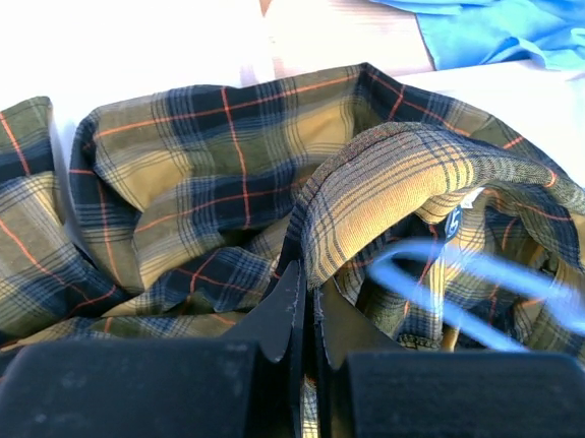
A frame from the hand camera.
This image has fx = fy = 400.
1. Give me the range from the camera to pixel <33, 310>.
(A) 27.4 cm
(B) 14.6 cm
(A) 27.4 cm
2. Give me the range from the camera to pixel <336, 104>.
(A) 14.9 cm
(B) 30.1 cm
(B) 30.1 cm
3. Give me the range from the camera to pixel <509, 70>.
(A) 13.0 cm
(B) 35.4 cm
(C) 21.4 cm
(B) 35.4 cm
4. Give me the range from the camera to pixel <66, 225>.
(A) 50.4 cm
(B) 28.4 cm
(B) 28.4 cm
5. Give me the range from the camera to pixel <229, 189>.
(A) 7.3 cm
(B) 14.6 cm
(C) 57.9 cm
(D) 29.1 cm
(D) 29.1 cm
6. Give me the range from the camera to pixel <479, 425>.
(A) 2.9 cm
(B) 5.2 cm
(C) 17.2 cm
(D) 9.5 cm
(A) 2.9 cm
